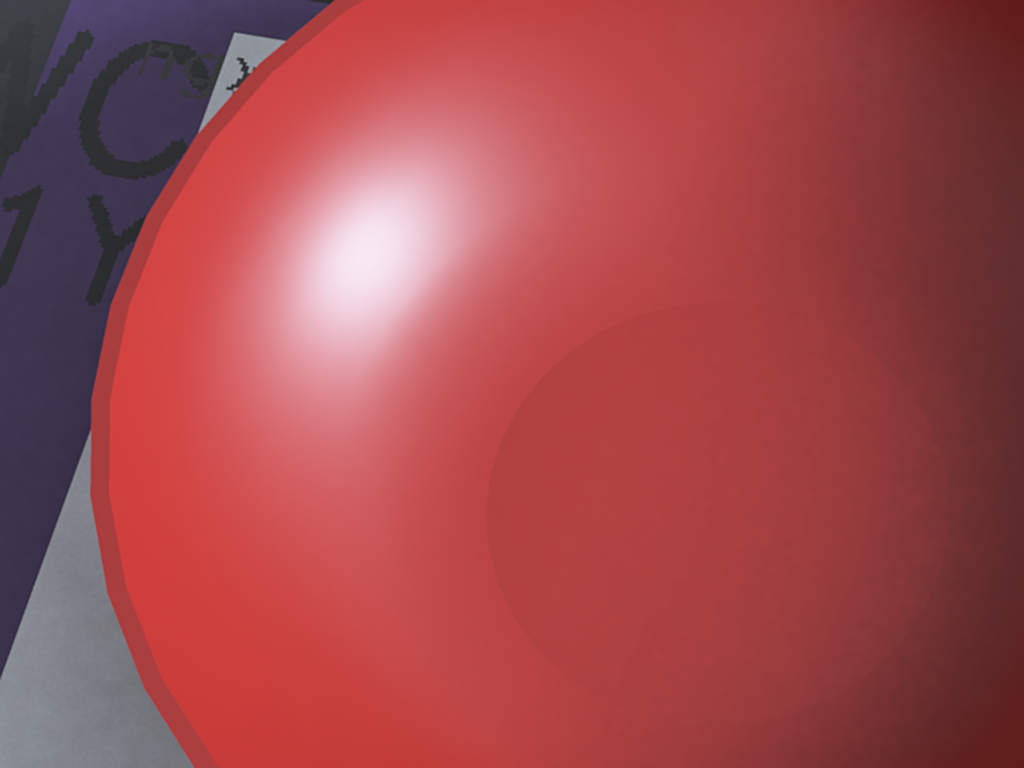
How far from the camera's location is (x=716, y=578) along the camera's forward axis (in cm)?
42.3

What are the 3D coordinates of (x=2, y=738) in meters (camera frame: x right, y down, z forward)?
(-0.087, 0.060, 0.429)

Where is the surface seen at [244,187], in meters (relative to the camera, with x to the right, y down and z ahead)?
(-0.045, -0.033, 0.425)

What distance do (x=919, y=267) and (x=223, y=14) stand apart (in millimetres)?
146

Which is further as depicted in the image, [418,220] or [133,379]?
[418,220]

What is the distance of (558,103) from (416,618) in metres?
0.096

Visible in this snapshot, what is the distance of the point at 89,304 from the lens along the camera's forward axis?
465 mm

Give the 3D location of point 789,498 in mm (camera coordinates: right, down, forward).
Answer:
(47, 19, 428)

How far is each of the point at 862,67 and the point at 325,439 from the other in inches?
4.48

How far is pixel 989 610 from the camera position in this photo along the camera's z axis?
1.358 ft

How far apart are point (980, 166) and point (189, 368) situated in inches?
5.51

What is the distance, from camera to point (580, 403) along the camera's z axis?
440 mm

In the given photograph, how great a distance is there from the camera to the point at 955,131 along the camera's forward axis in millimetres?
436

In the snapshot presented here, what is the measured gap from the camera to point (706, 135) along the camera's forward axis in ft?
1.474

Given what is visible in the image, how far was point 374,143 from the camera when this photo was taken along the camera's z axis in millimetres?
439

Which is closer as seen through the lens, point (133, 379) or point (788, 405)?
point (133, 379)

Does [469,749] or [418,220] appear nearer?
[469,749]

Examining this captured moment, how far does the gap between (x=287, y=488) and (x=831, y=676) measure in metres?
0.096

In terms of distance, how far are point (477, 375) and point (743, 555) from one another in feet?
0.189

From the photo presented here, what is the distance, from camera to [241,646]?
40.1 centimetres

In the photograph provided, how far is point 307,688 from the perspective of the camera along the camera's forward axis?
404 mm
